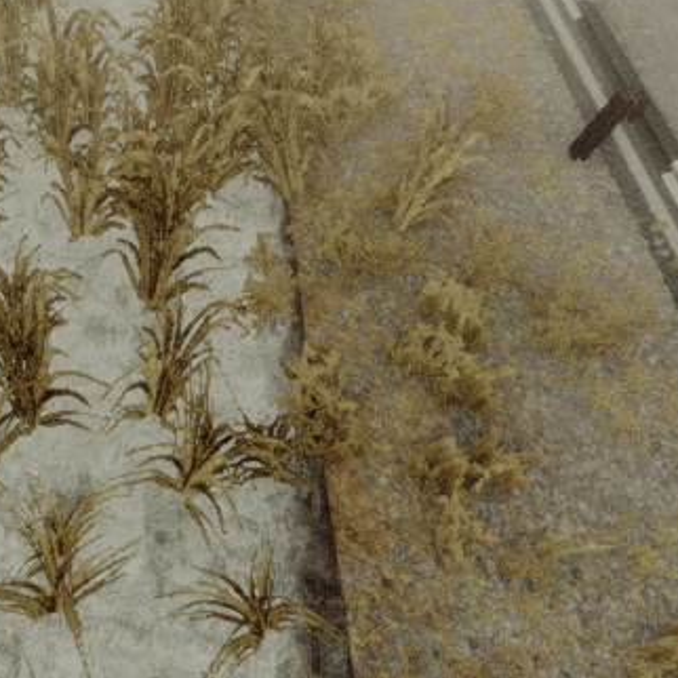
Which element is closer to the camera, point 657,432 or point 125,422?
point 125,422

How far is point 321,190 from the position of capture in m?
6.46

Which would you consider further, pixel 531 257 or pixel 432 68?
pixel 432 68

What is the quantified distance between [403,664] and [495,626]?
681 mm

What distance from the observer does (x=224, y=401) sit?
546 cm

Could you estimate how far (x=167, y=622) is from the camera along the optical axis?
4.63 m

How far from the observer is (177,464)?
14.1ft

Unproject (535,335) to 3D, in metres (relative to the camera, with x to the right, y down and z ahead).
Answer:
(1.55, -0.08, 6.03)

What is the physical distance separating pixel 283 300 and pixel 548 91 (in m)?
4.87

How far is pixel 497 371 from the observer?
5.74 m

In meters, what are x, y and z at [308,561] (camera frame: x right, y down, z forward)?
(-0.26, 1.50, 4.98)

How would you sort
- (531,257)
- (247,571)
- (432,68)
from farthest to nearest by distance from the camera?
(432,68), (531,257), (247,571)

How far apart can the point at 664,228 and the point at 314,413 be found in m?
4.25

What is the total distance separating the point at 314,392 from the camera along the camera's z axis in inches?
202

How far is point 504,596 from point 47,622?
3.01 metres

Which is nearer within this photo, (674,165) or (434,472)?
(434,472)

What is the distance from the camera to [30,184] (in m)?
5.76

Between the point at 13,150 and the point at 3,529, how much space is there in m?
3.50

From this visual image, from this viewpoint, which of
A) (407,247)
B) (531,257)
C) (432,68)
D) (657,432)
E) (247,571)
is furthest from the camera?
(432,68)

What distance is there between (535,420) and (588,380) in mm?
723

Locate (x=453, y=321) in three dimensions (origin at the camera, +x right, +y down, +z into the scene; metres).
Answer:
(0.90, -0.19, 5.92)

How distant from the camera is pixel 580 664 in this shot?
5045 millimetres

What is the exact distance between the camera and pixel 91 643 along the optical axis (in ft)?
14.5
